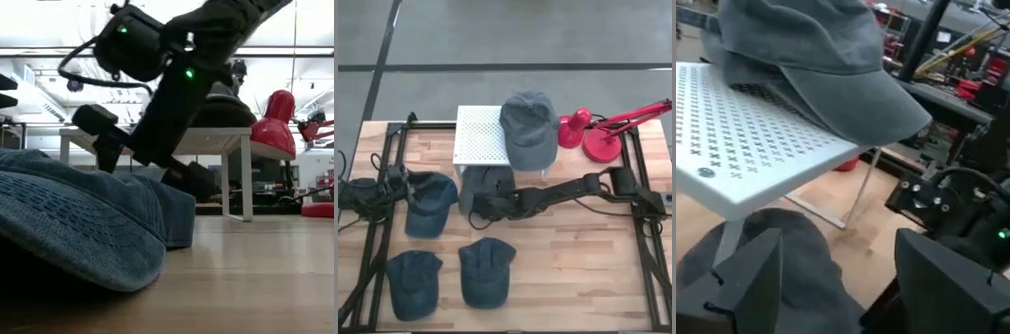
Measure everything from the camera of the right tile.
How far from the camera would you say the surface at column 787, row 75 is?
about 31.1 cm
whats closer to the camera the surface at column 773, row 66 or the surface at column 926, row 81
the surface at column 773, row 66
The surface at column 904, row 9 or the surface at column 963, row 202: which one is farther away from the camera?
the surface at column 904, row 9
